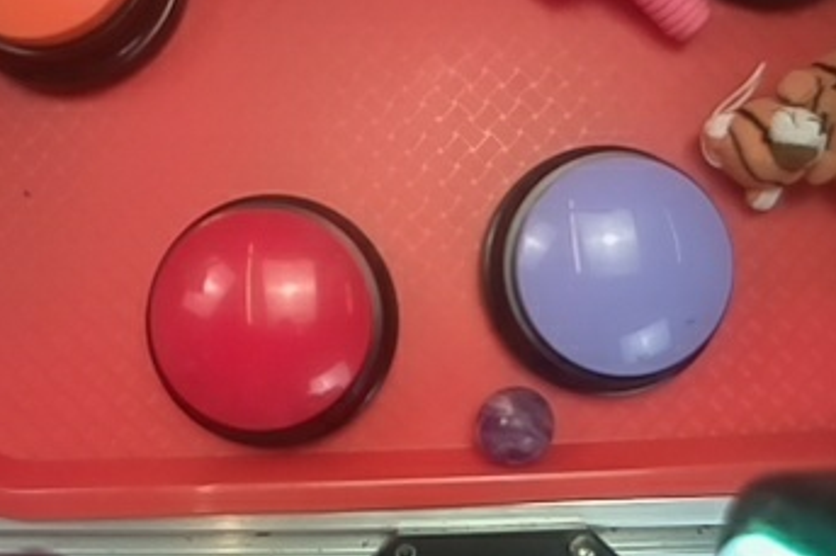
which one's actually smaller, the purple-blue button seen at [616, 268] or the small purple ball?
small purple ball

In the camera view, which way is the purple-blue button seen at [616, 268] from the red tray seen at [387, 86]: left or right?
right

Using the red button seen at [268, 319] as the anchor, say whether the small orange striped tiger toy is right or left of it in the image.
right

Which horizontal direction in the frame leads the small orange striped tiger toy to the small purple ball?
left

